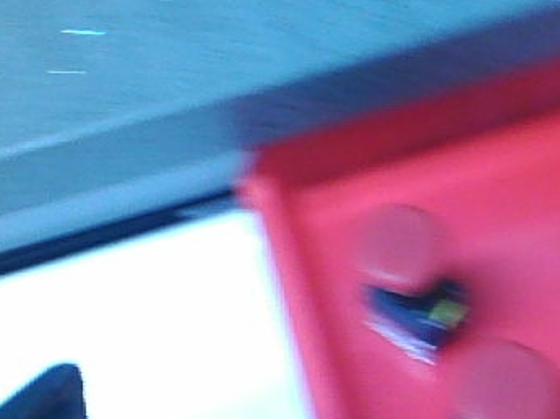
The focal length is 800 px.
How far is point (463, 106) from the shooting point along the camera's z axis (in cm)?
40.2

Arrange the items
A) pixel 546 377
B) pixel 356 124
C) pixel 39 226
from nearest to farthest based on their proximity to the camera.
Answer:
pixel 546 377
pixel 356 124
pixel 39 226

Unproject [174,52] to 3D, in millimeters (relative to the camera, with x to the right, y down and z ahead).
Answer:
(-48, -72, 372)

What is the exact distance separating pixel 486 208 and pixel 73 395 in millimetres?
329

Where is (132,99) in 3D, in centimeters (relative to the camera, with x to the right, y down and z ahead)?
(-6.5, -4.9, 36.1)

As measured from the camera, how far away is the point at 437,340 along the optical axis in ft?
1.154

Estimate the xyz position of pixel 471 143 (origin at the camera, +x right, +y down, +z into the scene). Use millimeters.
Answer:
(104, -36, 426)

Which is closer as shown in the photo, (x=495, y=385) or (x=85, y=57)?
(x=495, y=385)

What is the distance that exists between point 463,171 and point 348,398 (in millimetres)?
142

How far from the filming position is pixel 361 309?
0.391m

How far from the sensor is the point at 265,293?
40.7 cm

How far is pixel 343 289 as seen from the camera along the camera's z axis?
39.8cm

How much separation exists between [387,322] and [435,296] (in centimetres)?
3.3

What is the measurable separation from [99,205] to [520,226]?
0.214 m

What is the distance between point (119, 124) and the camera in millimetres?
355

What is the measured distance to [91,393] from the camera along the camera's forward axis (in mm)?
396

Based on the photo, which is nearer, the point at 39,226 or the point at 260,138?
the point at 260,138

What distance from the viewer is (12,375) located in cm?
41.0

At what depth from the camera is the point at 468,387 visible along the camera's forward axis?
0.921 ft

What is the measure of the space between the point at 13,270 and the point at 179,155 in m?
0.128

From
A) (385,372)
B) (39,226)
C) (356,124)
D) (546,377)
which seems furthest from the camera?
(39,226)

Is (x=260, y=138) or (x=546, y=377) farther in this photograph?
(x=260, y=138)

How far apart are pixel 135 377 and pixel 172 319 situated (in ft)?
0.109
